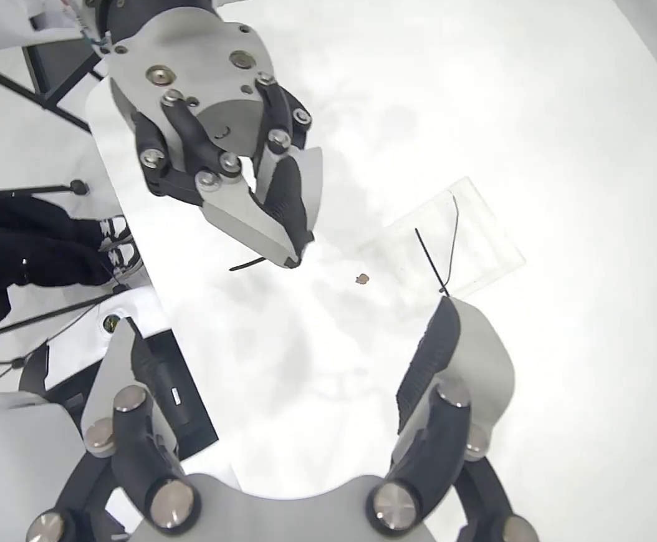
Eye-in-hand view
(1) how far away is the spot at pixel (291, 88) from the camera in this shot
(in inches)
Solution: around 14.2 in
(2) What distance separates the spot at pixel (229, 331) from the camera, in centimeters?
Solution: around 34.9 cm
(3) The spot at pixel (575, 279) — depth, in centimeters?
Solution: around 30.2 cm
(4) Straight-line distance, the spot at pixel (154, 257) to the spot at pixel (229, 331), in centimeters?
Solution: around 14.4 cm
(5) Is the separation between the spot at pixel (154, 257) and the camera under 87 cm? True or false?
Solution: true
